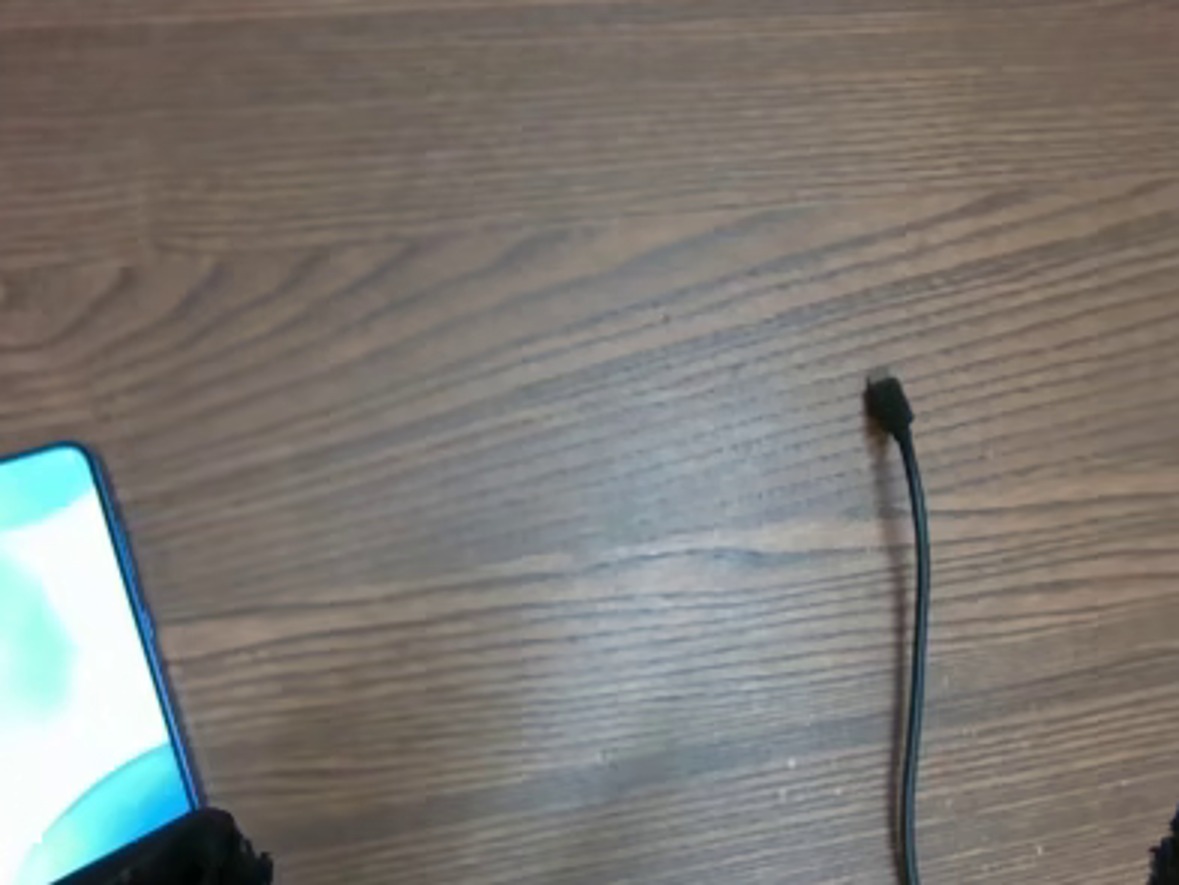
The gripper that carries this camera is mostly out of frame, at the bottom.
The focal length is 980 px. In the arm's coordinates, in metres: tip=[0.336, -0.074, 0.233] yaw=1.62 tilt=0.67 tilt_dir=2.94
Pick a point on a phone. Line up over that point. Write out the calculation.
Phone: at (37, 748)
Where the gripper would land: (572, 750)
Gap right in the picture ≈ -0.159 m
Gap up in the picture ≈ 0.001 m
Picture right, in the arm's axes = (cos(yaw), sin(yaw)) = (cos(1.62), sin(1.62)) = (-0.049, 0.999)
Picture up, in the arm's axes = (-sin(yaw), cos(yaw)) = (-0.999, -0.049)
Move = gap right × picture right + gap up × picture up = -0.159 × (-0.049, 0.999) + 0.001 × (-0.999, -0.049) = (0.007, -0.159) m
Target = tip + move = (0.336, -0.074) + (0.007, -0.159) = (0.343, -0.233) m
Distance to move = √(0.007² + (-0.159)²) = 0.159 m
Lined up already (within 0.02 m)? 0.159 ≥ 0.02, so no
